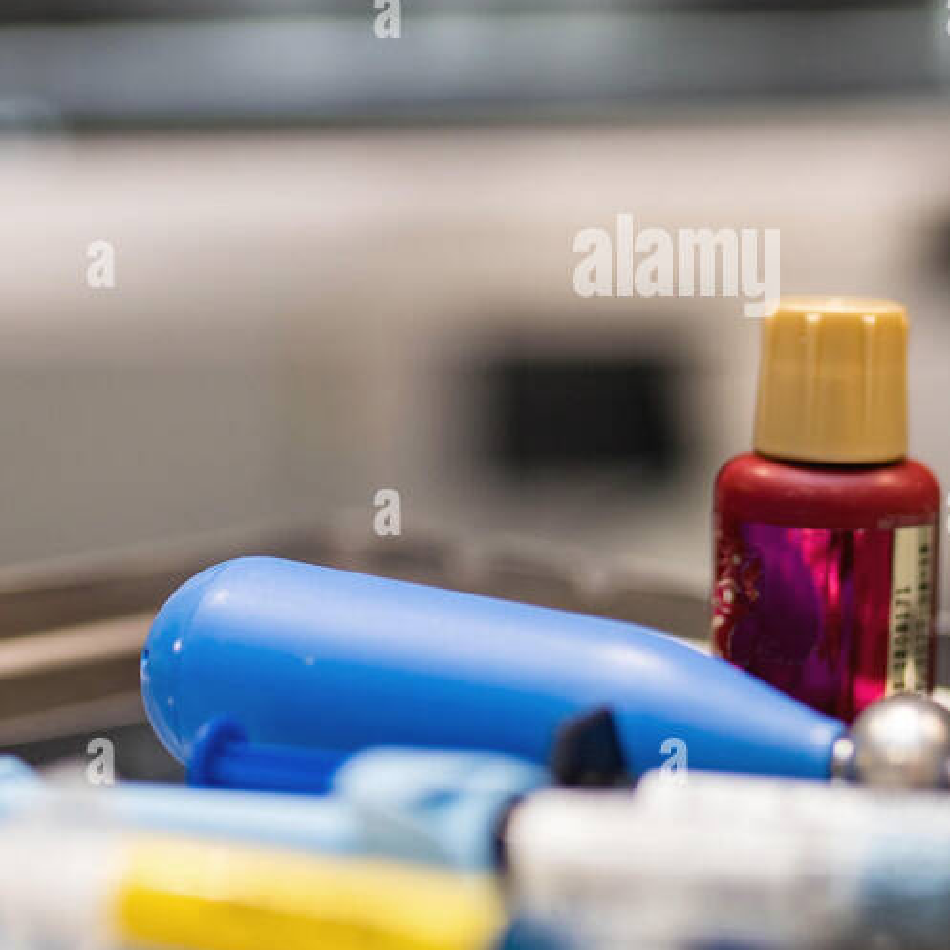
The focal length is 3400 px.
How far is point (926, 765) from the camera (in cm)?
37.5
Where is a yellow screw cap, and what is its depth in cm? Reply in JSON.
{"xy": [834, 383], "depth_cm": 41.9}
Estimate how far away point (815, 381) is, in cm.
42.0
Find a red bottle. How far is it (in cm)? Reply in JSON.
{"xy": [826, 515], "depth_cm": 41.2}
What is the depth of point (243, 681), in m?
0.398
